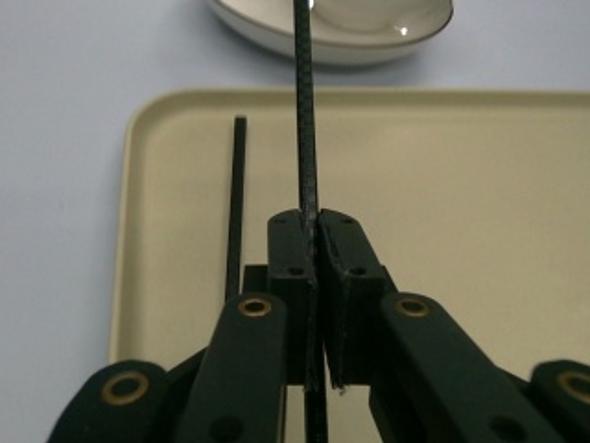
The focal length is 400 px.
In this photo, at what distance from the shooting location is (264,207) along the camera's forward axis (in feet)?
0.600

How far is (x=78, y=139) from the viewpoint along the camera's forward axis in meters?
0.192

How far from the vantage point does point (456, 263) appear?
18.3cm

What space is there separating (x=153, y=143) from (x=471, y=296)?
16.2cm

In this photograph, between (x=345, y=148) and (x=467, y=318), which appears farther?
(x=345, y=148)

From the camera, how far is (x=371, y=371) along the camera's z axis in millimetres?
80

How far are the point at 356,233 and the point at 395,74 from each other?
0.212 meters

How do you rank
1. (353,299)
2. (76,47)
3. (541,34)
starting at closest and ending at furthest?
(353,299) → (76,47) → (541,34)

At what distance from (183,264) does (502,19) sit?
0.356m

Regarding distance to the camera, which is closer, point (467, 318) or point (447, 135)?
point (467, 318)

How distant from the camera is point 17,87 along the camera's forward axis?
207 mm

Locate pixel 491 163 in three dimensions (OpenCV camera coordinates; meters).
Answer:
(0.109, -0.032, 0.229)

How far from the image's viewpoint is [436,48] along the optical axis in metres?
0.305

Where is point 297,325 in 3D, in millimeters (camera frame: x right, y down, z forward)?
(0, 21, 80)

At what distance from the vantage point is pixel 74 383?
0.128 m

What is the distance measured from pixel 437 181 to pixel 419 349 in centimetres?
16.5

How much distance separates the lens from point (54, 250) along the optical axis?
155mm

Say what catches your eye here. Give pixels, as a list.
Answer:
- thin black chopstick [303, 111]
